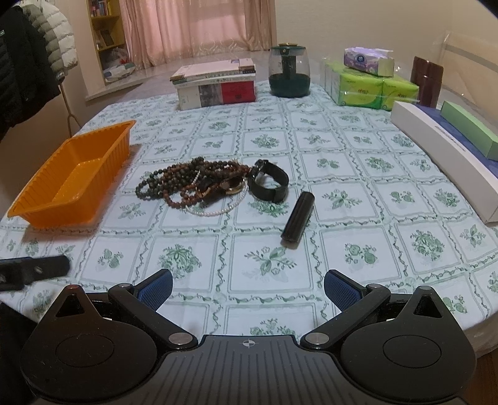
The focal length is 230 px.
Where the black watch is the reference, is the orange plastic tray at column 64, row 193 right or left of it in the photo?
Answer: left
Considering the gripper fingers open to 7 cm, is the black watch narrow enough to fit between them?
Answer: Yes
